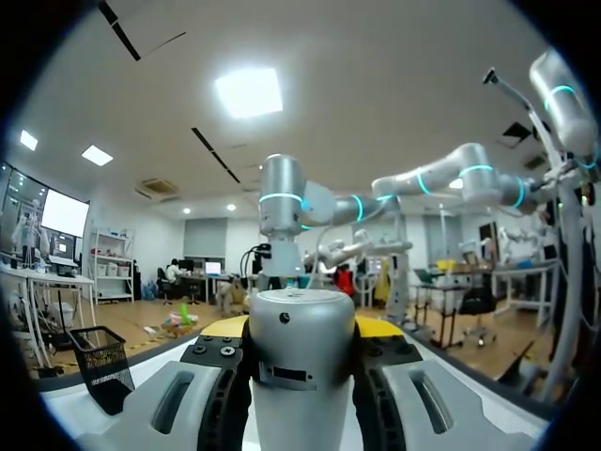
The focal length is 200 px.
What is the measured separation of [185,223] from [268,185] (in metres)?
5.825

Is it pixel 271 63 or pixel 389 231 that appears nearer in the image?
pixel 271 63

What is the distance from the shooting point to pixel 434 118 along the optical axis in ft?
5.907

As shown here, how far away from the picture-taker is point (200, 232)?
4990mm

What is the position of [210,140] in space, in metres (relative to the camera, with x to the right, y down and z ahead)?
(-1.298, -1.266, 2.311)

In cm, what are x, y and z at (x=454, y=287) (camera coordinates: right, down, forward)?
(147.6, 55.1, 151.6)

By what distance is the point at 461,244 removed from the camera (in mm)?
3798

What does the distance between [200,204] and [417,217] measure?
5659 mm

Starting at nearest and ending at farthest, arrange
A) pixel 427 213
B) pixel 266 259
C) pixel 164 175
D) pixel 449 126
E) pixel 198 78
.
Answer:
pixel 266 259 → pixel 198 78 → pixel 449 126 → pixel 164 175 → pixel 427 213

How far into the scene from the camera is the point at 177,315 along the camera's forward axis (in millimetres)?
2006

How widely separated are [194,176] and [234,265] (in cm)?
250.5

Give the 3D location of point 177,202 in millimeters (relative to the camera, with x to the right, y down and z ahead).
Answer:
(-3127, -731, 4102)

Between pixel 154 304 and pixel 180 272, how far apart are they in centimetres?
132.2

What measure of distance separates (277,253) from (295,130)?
2.319 meters

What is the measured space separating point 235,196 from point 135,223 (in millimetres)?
2837

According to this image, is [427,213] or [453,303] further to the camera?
[427,213]

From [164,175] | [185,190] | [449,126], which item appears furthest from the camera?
[185,190]

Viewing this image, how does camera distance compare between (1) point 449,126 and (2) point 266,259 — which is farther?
(1) point 449,126

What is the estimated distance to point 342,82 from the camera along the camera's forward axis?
5.002ft

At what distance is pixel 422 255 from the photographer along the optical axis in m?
4.659

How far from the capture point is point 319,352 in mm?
72

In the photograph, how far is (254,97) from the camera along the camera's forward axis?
5.242 ft

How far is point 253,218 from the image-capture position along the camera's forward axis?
5093 millimetres
